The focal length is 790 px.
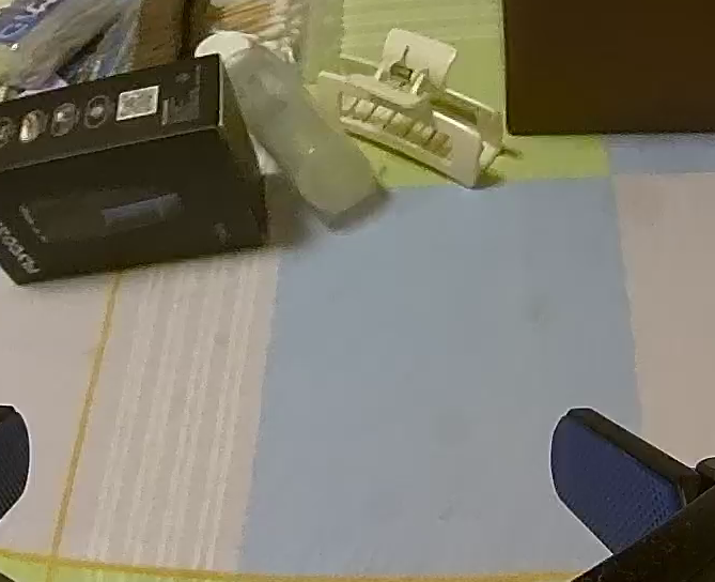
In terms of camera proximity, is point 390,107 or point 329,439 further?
point 390,107

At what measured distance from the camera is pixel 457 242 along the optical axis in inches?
13.42

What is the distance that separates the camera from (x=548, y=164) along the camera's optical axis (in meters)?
0.35

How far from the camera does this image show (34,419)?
0.32 meters

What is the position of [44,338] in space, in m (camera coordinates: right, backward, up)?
(-0.141, -0.344, -0.023)

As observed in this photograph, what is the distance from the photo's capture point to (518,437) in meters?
0.30

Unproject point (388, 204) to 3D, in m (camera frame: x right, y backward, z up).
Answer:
(0.014, -0.356, 0.038)

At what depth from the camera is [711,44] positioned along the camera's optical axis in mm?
299

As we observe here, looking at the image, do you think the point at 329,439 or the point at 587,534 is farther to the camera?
the point at 329,439

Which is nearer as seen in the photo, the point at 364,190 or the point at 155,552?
the point at 155,552

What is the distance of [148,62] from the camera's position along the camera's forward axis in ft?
1.23

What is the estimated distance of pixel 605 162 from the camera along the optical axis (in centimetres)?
35.0

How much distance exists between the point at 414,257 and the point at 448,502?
0.11 meters

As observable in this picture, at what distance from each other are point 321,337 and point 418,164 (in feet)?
0.31

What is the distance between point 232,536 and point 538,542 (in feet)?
0.37

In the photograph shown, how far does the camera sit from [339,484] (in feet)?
0.97

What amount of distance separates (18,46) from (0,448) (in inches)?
13.29

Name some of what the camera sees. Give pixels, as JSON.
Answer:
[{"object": "clear bottle", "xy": [310, 135]}]
